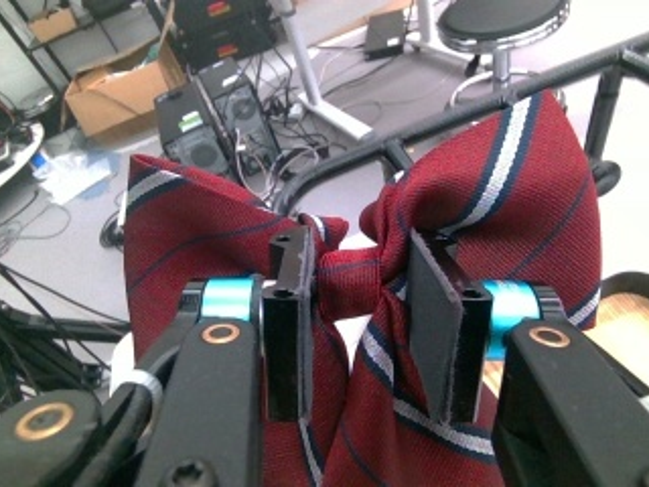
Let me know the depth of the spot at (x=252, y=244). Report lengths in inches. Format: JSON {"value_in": 4.0}
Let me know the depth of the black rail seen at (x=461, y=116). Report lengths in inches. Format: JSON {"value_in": 6.3}
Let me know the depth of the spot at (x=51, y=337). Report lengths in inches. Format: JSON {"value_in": 39.7}
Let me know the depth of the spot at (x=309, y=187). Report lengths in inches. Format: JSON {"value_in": 6.2}
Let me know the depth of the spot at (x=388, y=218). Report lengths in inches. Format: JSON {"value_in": 3.9}
